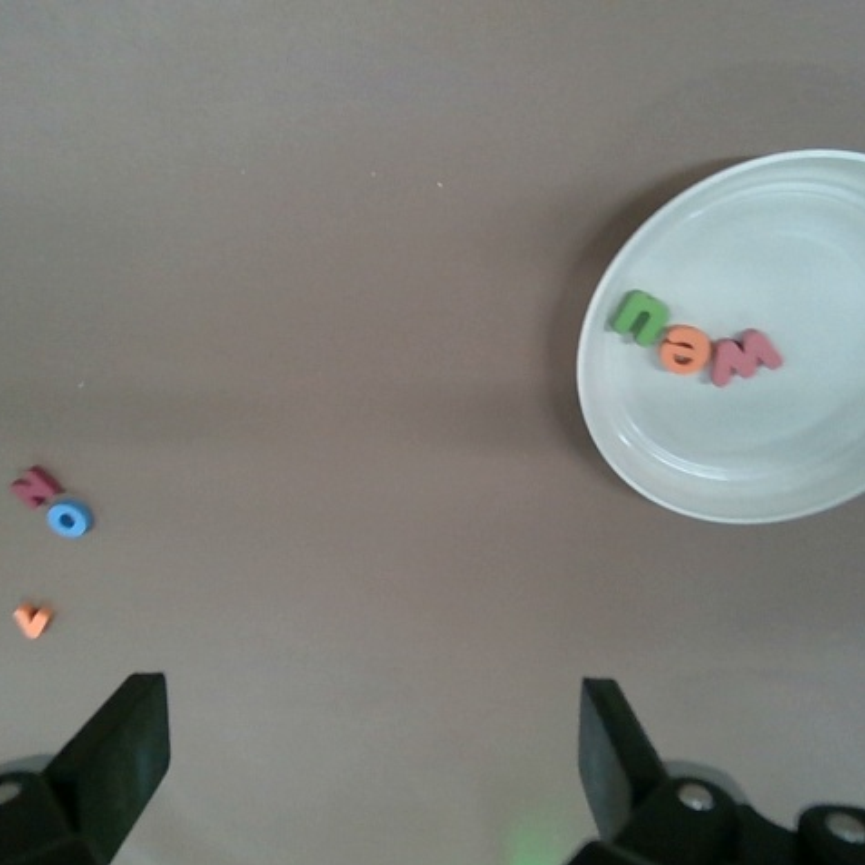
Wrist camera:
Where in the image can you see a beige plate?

[858, 454]

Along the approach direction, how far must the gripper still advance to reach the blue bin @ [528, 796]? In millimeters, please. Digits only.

No blue bin in this image.

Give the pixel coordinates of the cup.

Cup not visible.

